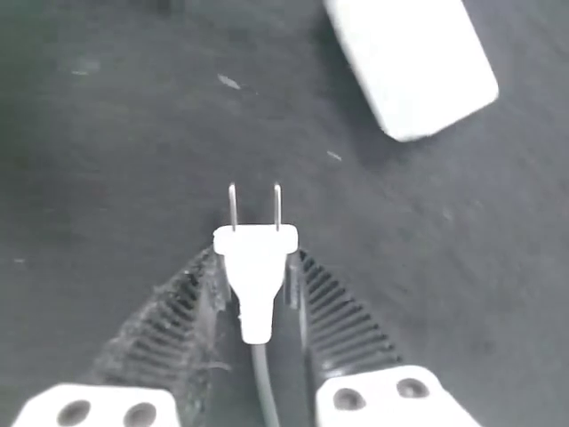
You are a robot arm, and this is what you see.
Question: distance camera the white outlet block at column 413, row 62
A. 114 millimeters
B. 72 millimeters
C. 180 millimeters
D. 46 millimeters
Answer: A

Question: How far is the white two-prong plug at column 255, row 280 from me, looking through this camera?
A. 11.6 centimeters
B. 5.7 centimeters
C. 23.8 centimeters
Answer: A

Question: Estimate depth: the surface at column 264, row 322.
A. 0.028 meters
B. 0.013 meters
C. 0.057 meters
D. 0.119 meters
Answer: D

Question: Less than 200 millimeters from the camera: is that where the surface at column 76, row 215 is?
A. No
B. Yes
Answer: B

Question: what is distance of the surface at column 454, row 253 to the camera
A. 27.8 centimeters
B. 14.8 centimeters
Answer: B

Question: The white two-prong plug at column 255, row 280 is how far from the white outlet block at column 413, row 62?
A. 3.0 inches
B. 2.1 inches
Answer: A

